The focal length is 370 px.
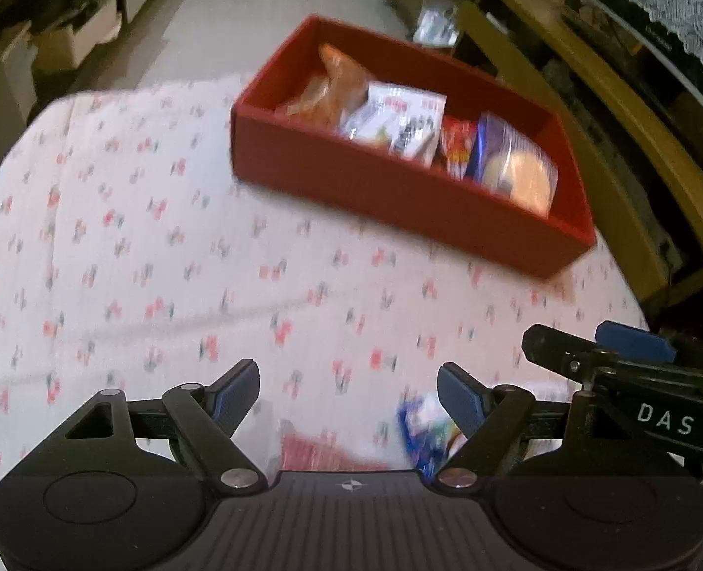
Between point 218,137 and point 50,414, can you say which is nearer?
point 50,414

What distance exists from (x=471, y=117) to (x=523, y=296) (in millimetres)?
207

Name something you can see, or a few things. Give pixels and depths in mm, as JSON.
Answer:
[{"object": "red packet", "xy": [312, 451], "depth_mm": 195}, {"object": "blue packet", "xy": [426, 424], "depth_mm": 207}, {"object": "round cracker", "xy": [515, 162], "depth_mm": 254}, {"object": "flowered cloth", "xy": [153, 272], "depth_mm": 217}, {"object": "red box", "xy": [401, 197], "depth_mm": 248}]

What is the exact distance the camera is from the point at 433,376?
0.235m

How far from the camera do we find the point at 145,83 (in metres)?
0.684

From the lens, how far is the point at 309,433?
20.0 centimetres

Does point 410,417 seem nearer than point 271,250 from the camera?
Yes

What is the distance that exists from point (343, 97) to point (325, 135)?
8.5 centimetres

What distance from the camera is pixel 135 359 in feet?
0.624

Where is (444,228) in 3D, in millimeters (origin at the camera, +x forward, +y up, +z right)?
(269, 42, 69)

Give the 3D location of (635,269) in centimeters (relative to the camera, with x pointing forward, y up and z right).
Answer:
(33.3, 1.8, 32.5)

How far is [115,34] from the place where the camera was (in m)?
0.564

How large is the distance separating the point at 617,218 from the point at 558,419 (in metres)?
0.395

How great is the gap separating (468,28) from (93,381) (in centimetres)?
82.9

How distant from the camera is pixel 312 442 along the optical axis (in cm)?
19.8

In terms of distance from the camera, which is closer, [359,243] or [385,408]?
[385,408]

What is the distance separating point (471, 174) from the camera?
284mm

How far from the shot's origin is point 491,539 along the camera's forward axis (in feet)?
0.143
